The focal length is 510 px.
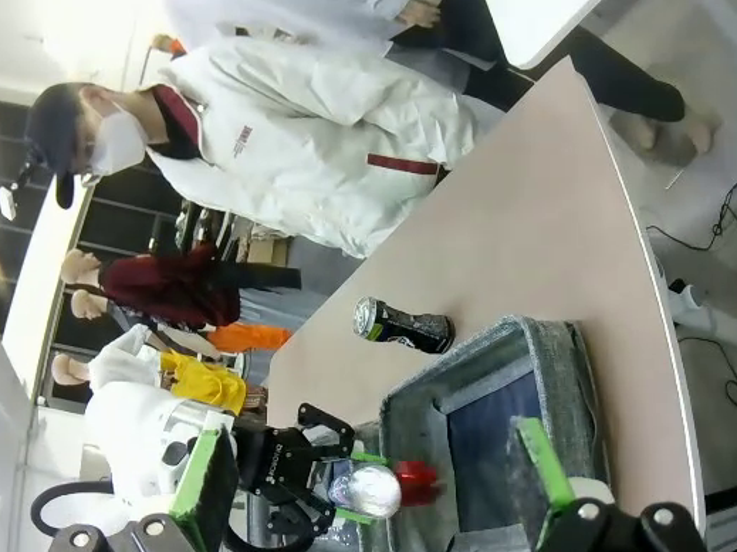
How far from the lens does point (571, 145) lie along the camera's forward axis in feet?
1.828

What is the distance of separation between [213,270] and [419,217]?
5.709 ft

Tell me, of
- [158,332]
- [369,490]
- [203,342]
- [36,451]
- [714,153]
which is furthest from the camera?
[36,451]

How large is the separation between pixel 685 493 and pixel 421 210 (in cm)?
61.5

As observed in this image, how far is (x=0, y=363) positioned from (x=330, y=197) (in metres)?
4.308

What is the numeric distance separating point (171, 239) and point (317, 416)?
5662 mm

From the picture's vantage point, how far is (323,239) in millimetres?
1130

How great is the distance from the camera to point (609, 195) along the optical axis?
1.620 ft

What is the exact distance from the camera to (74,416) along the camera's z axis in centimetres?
510.5

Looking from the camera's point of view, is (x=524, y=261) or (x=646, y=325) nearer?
(x=646, y=325)

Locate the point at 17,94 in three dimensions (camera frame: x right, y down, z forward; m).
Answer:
(-3.638, -1.956, 4.311)

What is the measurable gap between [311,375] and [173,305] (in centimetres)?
134.6

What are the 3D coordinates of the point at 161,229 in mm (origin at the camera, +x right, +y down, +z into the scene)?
(-2501, -586, 5918)

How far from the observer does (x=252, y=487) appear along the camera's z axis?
475 millimetres

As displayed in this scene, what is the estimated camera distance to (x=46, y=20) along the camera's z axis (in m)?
3.731

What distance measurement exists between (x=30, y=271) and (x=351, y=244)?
17.487 feet

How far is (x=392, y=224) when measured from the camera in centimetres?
103.9

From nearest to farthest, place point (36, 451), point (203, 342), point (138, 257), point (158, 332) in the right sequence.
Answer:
1. point (138, 257)
2. point (158, 332)
3. point (203, 342)
4. point (36, 451)

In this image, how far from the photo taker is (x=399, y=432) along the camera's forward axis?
2.153 ft

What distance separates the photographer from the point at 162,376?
9.035 feet

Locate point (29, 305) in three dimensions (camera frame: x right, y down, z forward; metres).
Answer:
(-3.711, 0.284, 4.823)

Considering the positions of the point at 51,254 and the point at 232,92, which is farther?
the point at 51,254

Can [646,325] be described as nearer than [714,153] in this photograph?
Yes
